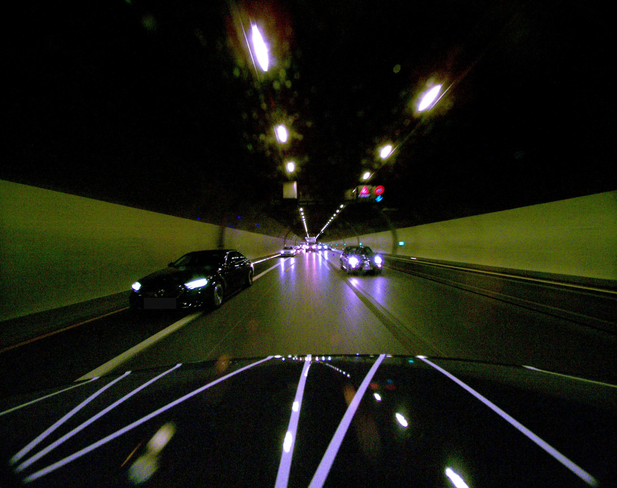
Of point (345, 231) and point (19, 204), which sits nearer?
point (19, 204)

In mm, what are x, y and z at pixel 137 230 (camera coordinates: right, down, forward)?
(-6642, -629, 8365)

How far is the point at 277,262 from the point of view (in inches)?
798

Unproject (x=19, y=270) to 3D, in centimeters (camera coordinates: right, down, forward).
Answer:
(-665, 54, 496)

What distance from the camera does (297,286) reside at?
349 inches

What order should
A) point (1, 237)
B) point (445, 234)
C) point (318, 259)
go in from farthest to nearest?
point (318, 259), point (445, 234), point (1, 237)

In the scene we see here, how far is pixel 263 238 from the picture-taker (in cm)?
2989

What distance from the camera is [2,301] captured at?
4.58 metres

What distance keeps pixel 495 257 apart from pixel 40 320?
699 inches

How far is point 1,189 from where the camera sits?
4607 mm

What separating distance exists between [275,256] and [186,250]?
19836 millimetres

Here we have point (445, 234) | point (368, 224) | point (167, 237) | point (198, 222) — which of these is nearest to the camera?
point (167, 237)

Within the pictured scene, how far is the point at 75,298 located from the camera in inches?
233

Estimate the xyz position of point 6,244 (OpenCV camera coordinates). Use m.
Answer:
(-6.72, -0.04, 4.79)

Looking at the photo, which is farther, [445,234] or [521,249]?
[445,234]

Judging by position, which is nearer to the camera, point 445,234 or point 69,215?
point 69,215

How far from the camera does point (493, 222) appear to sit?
39.1 ft

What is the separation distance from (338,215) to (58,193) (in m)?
41.2

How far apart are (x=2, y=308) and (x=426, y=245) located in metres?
22.2

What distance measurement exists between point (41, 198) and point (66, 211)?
629 millimetres

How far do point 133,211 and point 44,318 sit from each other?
420 centimetres

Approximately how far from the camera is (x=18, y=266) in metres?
4.97

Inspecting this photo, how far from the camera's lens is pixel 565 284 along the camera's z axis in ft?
23.7
